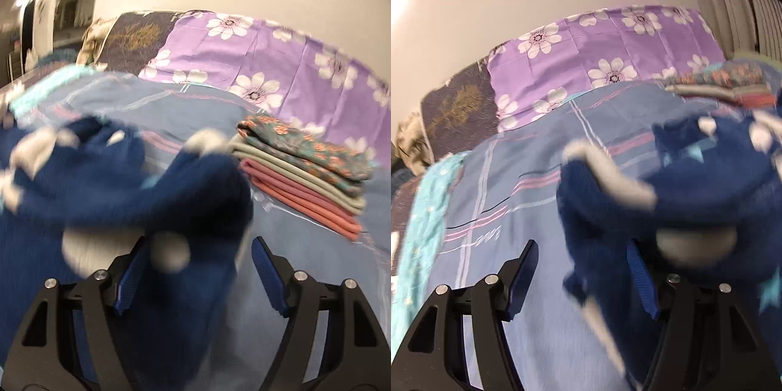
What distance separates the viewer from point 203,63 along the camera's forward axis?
0.742 metres

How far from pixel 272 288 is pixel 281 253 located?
4.51 inches

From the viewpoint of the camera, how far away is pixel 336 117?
0.614 m

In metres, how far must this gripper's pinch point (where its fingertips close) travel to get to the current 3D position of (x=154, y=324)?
0.067

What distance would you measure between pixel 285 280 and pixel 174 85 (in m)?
0.735

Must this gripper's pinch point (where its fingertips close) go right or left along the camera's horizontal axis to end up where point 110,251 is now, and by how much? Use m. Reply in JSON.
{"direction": "left", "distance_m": 0.064}

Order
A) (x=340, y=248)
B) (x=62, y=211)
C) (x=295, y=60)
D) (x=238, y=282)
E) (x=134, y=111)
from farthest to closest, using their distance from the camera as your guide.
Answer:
(x=295, y=60) → (x=134, y=111) → (x=340, y=248) → (x=238, y=282) → (x=62, y=211)

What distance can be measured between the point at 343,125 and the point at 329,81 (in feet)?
0.720

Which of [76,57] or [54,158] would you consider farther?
[76,57]

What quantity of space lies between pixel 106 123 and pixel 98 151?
66 millimetres

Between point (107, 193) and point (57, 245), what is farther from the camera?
point (107, 193)

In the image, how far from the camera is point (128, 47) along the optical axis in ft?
2.712

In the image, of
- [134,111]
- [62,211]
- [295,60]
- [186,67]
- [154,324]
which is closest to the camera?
[154,324]

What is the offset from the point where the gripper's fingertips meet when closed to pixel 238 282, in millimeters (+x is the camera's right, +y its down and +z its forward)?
(33, 44, 19)

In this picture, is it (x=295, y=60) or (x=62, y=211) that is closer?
(x=62, y=211)

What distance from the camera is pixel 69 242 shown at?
0.364ft

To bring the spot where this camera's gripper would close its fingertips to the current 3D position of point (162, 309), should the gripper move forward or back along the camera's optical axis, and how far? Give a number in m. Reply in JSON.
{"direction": "back", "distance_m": 0.024}

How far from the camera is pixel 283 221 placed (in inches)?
8.03

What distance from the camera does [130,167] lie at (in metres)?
0.177

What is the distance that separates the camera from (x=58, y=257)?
0.102 metres

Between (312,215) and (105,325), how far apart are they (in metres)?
0.250

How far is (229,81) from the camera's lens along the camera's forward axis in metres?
0.733

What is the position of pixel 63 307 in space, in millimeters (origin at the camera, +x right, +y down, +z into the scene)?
(-58, 49, 54)

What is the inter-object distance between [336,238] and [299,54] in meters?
0.887

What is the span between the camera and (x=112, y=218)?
11.2cm

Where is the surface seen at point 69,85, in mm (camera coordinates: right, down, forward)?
(-492, -417, 493)

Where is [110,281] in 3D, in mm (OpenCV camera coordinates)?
(-37, 38, 68)
